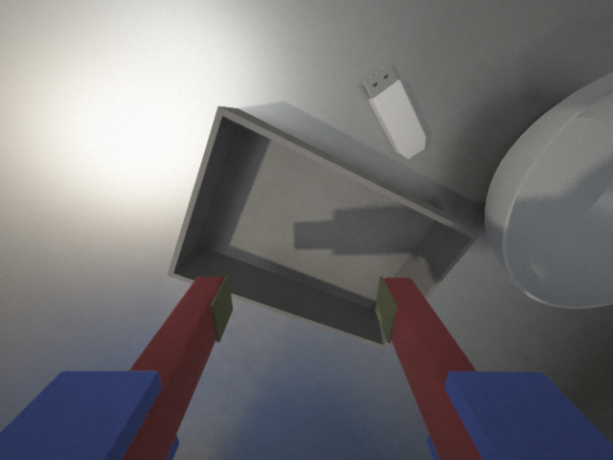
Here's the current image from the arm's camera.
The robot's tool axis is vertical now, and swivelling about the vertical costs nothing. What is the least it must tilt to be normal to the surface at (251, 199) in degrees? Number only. 0
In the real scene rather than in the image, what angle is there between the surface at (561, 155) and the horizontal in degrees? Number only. 0
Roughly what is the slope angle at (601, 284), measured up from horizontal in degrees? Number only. 74
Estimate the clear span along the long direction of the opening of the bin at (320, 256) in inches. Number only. 5.4
